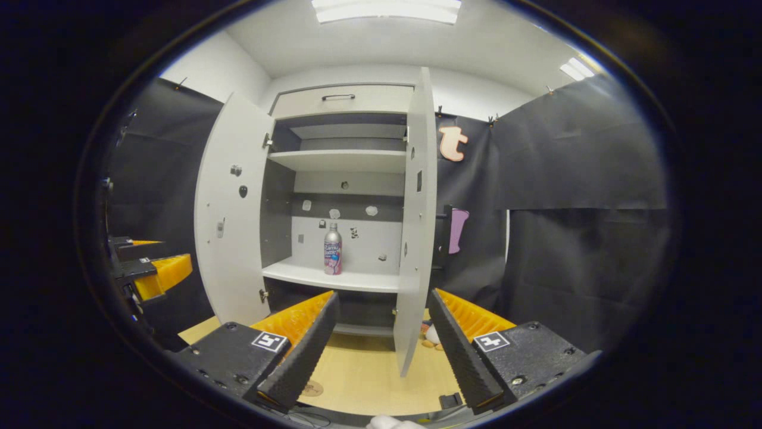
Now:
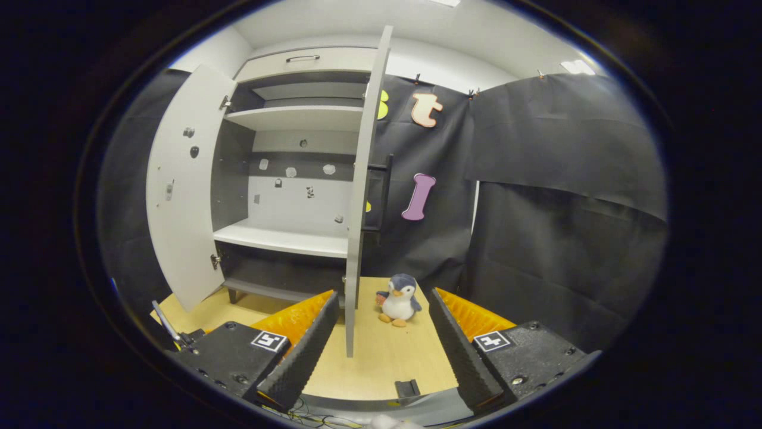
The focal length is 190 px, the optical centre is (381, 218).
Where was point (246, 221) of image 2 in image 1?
[291, 260]
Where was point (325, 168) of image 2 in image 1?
[367, 209]
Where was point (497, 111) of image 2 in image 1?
[518, 137]
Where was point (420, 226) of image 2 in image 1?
[457, 258]
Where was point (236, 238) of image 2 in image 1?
[283, 275]
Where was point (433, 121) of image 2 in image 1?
[461, 155]
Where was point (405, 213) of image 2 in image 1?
[442, 248]
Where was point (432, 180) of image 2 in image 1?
[466, 213]
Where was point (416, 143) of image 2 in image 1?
[447, 178]
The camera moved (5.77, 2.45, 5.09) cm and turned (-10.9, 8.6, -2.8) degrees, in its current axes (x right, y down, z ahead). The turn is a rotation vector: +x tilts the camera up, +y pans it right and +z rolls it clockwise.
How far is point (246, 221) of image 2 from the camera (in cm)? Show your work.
In image 1: (291, 260)
Lens distortion: too large to triangulate
Depth ~ 68.4 cm
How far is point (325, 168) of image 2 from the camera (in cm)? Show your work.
In image 1: (367, 209)
Lens distortion: too large to triangulate
Depth ~ 73.2 cm
